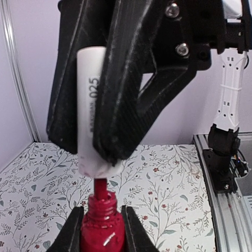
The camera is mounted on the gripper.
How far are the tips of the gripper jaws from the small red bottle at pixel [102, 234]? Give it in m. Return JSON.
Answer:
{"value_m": 0.03}
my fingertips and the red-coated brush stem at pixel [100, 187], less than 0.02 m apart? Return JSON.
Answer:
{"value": false}
